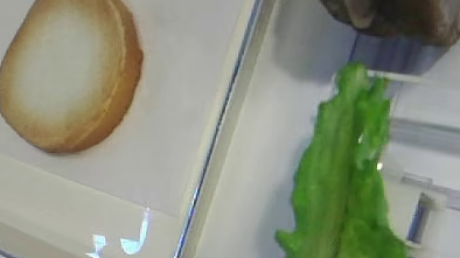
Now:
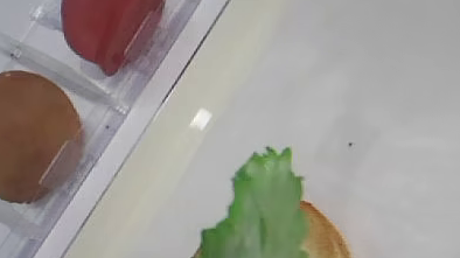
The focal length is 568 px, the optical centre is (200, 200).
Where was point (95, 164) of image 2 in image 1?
out of view
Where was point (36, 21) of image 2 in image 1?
out of view
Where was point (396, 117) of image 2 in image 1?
out of view
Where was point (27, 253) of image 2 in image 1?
out of view
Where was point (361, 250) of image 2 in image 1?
[141, 7]
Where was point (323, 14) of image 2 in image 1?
out of view
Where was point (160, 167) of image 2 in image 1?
out of view
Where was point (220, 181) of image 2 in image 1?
[15, 2]
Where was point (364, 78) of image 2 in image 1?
out of view
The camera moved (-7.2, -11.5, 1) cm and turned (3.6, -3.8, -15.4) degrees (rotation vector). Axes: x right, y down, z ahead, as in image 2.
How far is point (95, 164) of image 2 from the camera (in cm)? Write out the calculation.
Match in image 1: out of view, so can't triangulate
Depth: about 44.1 cm
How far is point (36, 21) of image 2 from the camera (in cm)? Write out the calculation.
Match in image 1: out of view, so can't triangulate
Depth: about 54.2 cm
